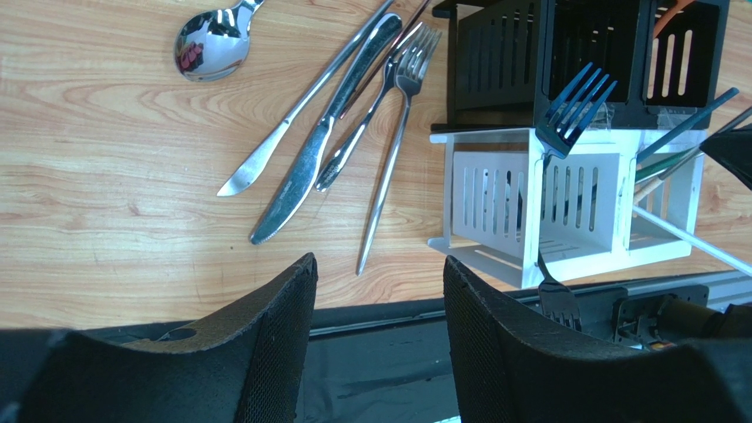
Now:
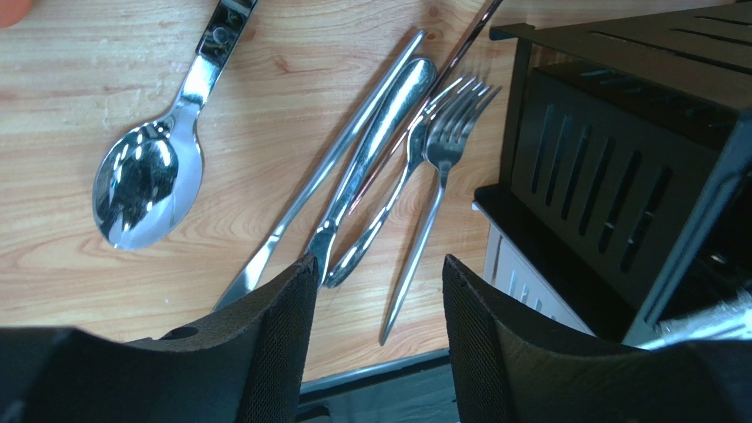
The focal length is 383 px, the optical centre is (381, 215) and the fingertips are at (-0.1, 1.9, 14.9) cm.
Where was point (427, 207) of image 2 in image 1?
[396, 128]
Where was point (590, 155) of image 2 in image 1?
[507, 37]
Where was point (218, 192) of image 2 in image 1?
[251, 76]
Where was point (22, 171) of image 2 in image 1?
[127, 24]
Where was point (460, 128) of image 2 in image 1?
[419, 65]
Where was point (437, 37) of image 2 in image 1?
[401, 6]
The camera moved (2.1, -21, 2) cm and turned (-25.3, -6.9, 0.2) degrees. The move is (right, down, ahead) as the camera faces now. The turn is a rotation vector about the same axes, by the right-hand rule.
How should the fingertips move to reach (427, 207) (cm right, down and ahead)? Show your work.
Same point in image 1: (396, 128)
Lens distortion: small
Without the rotation = (396, 128) rotated by (25.3, 6.9, -0.2) degrees = (452, -89)
Disparity in y = -89 - 207 = -296 px
Pixels from centre = -89 - 215 = -304 px
Depth = (focal length * move down - pixels from centre * move ahead) / disparity = (383 * (-21) - (-304) * 2) / (-296) = (-8043 - (-608)) / (-296) = -7435 / (-296) = 25.1 cm
Right of the camera = (x - centre x) * depth / focal length = (427 - 381) * 25.1 / 383 = 3.0 cm
Down from the camera = (y - centre y) * depth / focal length = (207 - 215) * 25.1 / 383 = -0.5 cm
From the fingertips = (right, down, depth) - fingertips = (3.0, -0.5, 25.1) - (-0.1, 1.9, 14.9) = (3.1, -2.4, 10.2) cm
Between the fingers? no
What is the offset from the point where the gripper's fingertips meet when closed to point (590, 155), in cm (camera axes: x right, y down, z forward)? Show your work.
Same point in image 1: (507, 37)
Lens distortion: small
Without the rotation = (507, 37) rotated by (25.3, 6.9, -0.2) degrees = (629, -272)
Disparity in y = -272 - 155 = -427 px
Pixels from centre = -272 - 215 = -487 px
Depth = (focal length * move down - pixels from centre * move ahead) / disparity = (383 * (-21) - (-487) * 2) / (-427) = (-8043 - (-974)) / (-427) = -7069 / (-427) = 16.6 cm
Right of the camera = (x - centre x) * depth / focal length = (590 - 381) * 16.6 / 383 = 9.1 cm
Down from the camera = (y - centre y) * depth / focal length = (155 - 215) * 16.6 / 383 = -2.6 cm
From the fingertips = (right, down, depth) - fingertips = (9.1, -2.6, 16.6) - (-0.1, 1.9, 14.9) = (9.2, -4.5, 1.7) cm
Between the fingers? no
